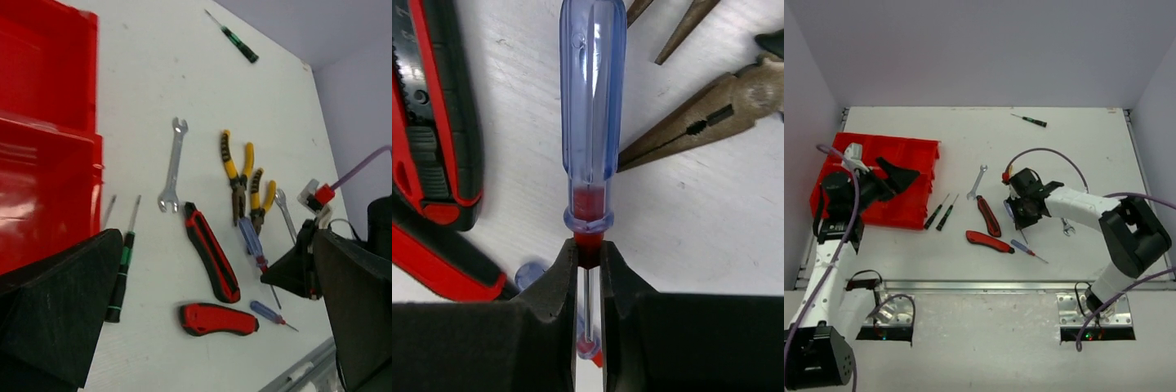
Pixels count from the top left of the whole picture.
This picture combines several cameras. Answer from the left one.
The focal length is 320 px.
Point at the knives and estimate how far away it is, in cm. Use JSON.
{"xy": [216, 318], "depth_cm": 40.7}
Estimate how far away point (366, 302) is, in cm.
9.2
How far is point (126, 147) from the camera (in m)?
0.392
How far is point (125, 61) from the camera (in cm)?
42.4
